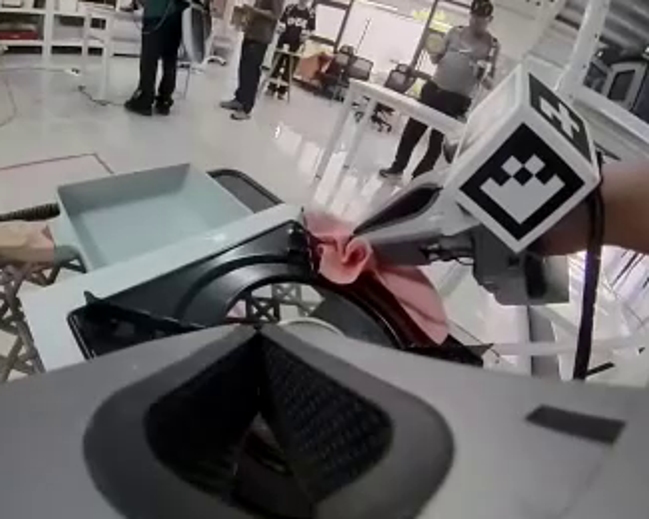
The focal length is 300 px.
(1) What's the length of the vector from point (x=72, y=168) to the square pan near (x=138, y=210)? [centimeters] A rough figure will do.
Solution: 144 cm.
(2) How far is the square pan near (x=138, y=210) from where the picture was taken? [centimeters] A rough figure will do.
Solution: 33 cm.
(3) How far away from the viewer does point (x=234, y=272) sit? [centimeters] A rough figure will do.
Solution: 22 cm.
(4) Could you work out the distance between point (x=482, y=202) and point (x=234, y=272)? [centimeters] A rough figure will do.
Solution: 17 cm.
(5) What depth does the camera see point (x=72, y=168) at? [centimeters] A rough figure will do.
Solution: 119 cm.
(6) distance from camera to point (x=172, y=70)? [centimeters] A rough figure will do.
Solution: 185 cm.
(7) hey which is further back, point (x=482, y=202) or point (x=300, y=132)
Solution: Point (x=300, y=132).
